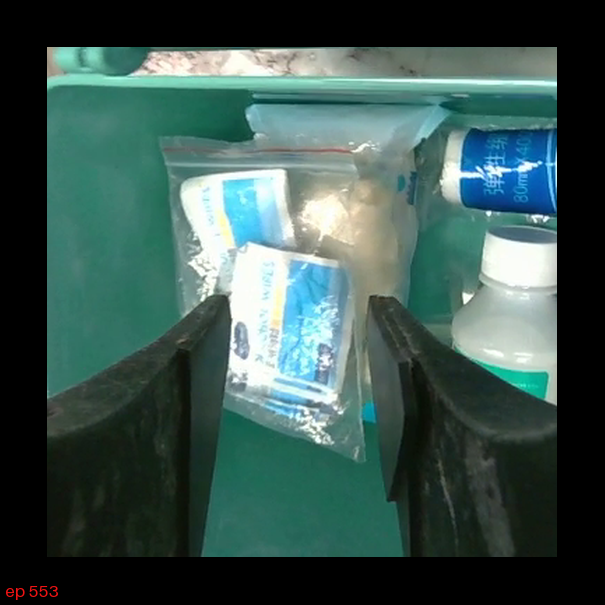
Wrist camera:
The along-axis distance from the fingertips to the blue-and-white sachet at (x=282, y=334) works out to 2.3 centimeters.
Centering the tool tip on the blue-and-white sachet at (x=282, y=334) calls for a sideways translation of 0.8 centimeters to the left.
